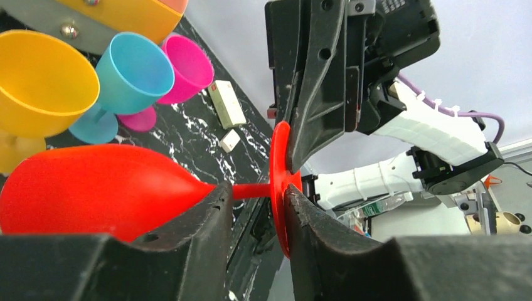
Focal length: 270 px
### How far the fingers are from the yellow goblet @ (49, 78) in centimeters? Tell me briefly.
About 27.6 cm from the yellow goblet @ (49, 78).

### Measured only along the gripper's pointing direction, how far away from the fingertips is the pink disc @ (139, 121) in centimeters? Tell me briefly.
The pink disc @ (139, 121): 26.9 cm.

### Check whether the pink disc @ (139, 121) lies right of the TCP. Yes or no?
no

